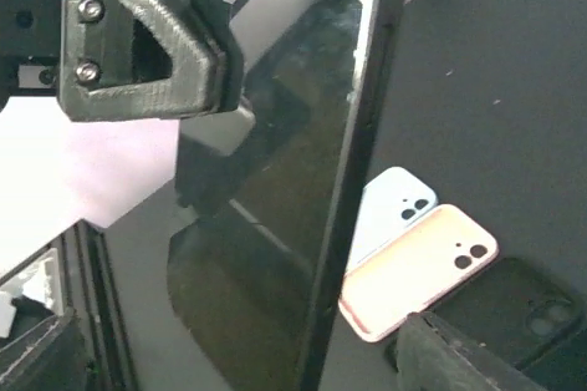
(1) I need to center on the dark phone located at (x=513, y=310). Shift left or right?
Solution: right
(2) how far forward along the tool axis is the dark phone located at (x=513, y=310) relative to the finger tips
Give it in centimeters. Number only.
Solution: 24.1
(3) displacement to the black phone located at (x=255, y=268), fingertip origin, gripper axes
Give it in centimeters.
Solution: right by 0.3, up by 0.2, forward by 2.1
